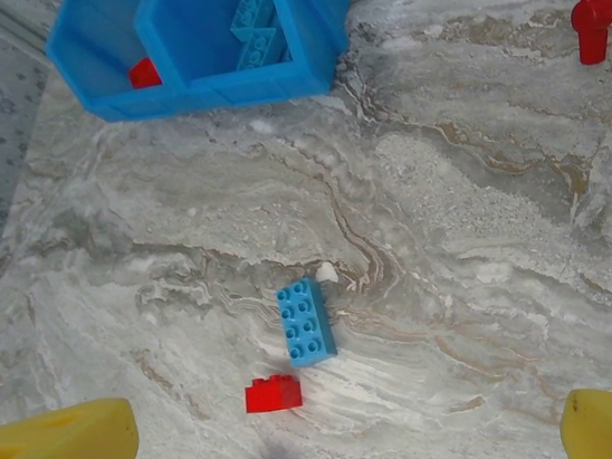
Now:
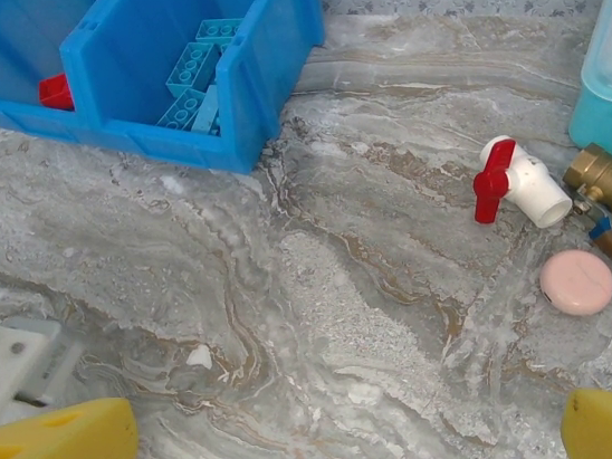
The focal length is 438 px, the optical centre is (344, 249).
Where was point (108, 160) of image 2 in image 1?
[202, 122]
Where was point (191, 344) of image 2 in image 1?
[315, 264]
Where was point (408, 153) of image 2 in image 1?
[487, 18]
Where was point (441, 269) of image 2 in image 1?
[551, 128]
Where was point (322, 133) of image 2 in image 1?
[390, 30]
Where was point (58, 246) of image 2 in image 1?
[182, 209]
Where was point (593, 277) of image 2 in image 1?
out of view
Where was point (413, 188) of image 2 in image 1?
[502, 53]
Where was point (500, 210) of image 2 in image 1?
[611, 43]
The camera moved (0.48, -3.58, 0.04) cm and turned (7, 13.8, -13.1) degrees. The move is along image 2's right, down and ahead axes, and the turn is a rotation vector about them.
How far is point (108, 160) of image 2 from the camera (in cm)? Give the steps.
In image 1: (202, 122)
Lens distortion: small
With the camera's turn undone = (202, 122) rotated by (-7, -13.8, 13.1) degrees = (112, 125)
Disparity in y = 125 - 160 = -35 px
Pixels from centre = 125 - 249 = -124 px
Depth = (focal length * move down - pixels from centre * move ahead) / disparity = (438 * (-3.58) - (-124) * 0.04) / (-35) = (-1568.04 - (-4.96)) / (-35) = -1563.08 / (-35) = 44.7 cm
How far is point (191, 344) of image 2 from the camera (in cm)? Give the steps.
In image 1: (315, 264)
Lens distortion: small
With the camera's turn undone = (315, 264) rotated by (-7, -13.8, 13.1) degrees = (196, 300)
Disparity in y = 300 - 344 = -44 px
Pixels from centre = 300 - 249 = 51 px
Depth = (focal length * move down - pixels from centre * move ahead) / disparity = (438 * (-3.58) - 51 * 0.04) / (-44) = (-1568.04 - 2.04) / (-44) = -1570.08 / (-44) = 35.7 cm
